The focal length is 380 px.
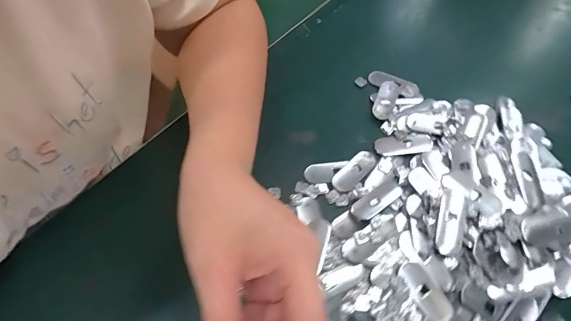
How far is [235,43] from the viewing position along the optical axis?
303 mm

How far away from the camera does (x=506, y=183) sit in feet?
1.000

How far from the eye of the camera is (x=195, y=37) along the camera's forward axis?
32.7 centimetres

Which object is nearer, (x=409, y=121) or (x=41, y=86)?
(x=41, y=86)

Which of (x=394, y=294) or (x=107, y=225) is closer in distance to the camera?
(x=394, y=294)

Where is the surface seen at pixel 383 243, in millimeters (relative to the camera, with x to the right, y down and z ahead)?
(75, 64, 292)

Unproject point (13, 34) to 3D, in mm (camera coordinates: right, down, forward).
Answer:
(-146, -68, 203)

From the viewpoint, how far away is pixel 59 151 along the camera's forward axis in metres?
0.253

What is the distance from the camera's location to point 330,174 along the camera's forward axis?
0.329m

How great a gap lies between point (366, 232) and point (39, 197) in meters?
0.240

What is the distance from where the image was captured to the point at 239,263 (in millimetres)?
185

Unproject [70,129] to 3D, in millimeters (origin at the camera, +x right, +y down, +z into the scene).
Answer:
(-142, -20, 251)

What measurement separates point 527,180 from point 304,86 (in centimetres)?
21.6

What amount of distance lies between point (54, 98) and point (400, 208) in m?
0.265

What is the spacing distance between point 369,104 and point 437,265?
16.0 centimetres

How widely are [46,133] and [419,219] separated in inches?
10.81

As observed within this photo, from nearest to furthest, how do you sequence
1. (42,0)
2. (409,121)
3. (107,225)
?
(42,0) → (409,121) → (107,225)

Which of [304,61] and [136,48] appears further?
[304,61]

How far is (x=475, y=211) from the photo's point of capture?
0.974 feet

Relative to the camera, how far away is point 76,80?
245 millimetres

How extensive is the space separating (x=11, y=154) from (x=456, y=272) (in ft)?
1.033

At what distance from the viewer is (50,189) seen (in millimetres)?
267

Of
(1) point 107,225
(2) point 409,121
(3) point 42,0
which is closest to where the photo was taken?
(3) point 42,0
